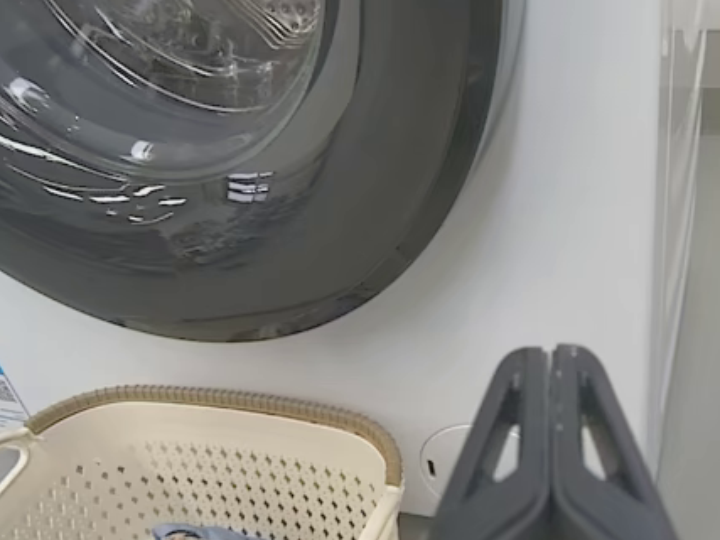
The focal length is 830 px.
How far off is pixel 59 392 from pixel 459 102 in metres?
0.462

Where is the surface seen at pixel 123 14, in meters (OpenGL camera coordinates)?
(-0.140, 0.155, -0.532)

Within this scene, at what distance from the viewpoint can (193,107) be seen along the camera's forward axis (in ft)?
1.763

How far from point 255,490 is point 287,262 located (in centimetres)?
23.7

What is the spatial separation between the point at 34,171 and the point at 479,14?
1.012ft

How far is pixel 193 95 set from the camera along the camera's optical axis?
0.536m

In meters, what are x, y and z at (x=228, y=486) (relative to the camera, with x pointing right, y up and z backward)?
(-0.092, -0.157, -0.640)

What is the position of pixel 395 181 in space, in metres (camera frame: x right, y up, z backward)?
(0.017, 0.042, -0.401)

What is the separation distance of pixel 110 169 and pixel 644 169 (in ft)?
1.028

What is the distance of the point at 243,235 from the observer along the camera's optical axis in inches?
18.62

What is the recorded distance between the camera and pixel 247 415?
60.6 cm

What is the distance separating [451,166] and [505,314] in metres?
0.130

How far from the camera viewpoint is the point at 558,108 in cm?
38.7

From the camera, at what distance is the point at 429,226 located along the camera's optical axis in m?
0.405

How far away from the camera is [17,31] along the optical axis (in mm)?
540

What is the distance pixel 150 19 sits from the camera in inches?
20.70

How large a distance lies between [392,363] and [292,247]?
4.70 inches

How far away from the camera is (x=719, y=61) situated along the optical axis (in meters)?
1.080

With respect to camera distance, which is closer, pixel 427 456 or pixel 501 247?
pixel 501 247

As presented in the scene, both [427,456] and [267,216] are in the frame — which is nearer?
[267,216]
